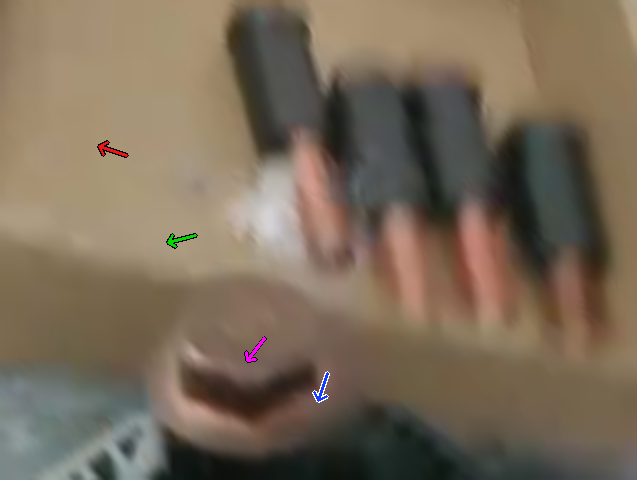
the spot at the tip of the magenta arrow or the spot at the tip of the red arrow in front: the spot at the tip of the magenta arrow
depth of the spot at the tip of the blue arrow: 117mm
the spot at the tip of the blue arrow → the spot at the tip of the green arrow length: 129mm
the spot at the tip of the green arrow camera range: 241mm
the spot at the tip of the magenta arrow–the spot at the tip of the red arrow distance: 151mm
